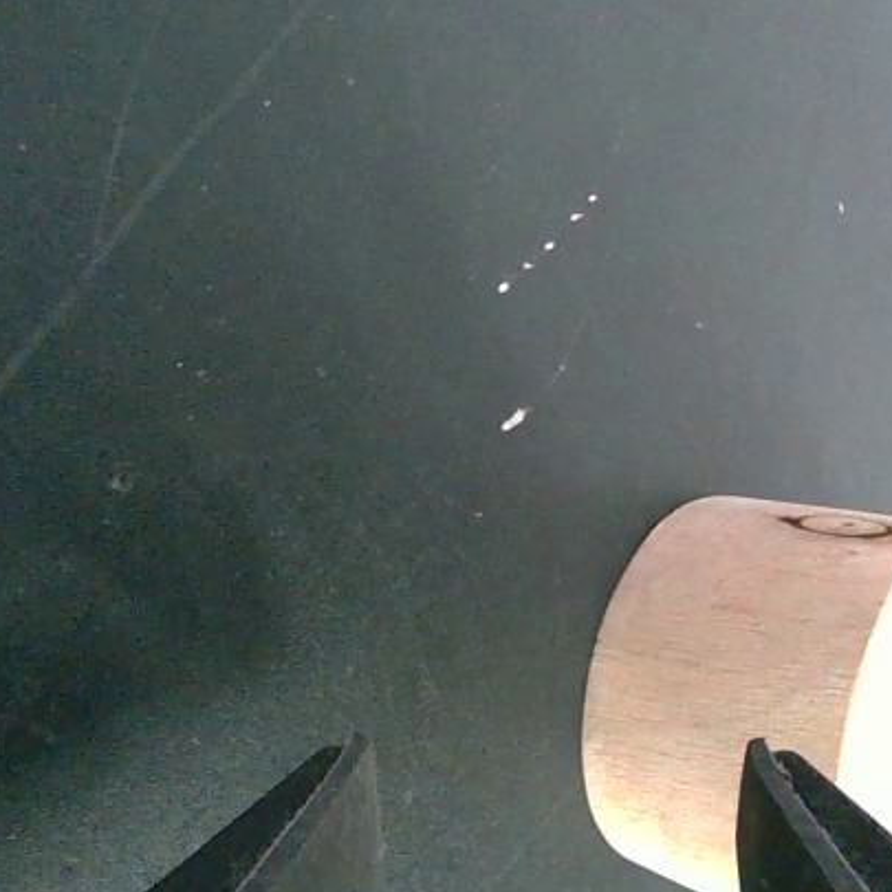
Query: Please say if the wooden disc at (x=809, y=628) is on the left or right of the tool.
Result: Right.
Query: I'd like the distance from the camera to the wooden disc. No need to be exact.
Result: 140 mm.
